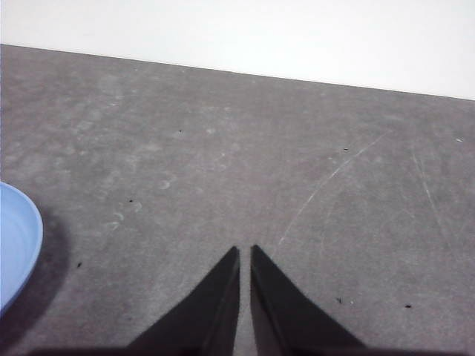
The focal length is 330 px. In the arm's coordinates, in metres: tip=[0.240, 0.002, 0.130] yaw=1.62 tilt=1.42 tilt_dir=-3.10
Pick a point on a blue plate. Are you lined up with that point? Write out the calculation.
Blue plate: at (20, 219)
Where the gripper would land, going straight down: below the picture
Gap right in the picture ≈ -0.173 m
Gap up in the picture ≈ 0.121 m
Picture right, in the arm's axes = (cos(yaw), sin(yaw)) = (cos(1.62), sin(1.62)) = (-0.049, 0.999)
Picture up, in the arm's axes = (-sin(yaw), cos(yaw)) = (-0.999, -0.049)
Move = gap right × picture right + gap up × picture up = -0.173 × (-0.049, 0.999) + 0.121 × (-0.999, -0.049) = (-0.112, -0.179) m
Target = tip + move = (0.240, 0.002) + (-0.112, -0.179) = (0.128, -0.177) m
Length of the move = √((-0.112)² + (-0.179)²) = 0.211 m
Lined up (within 0.02 m)? 0.211 ≥ 0.02, so no
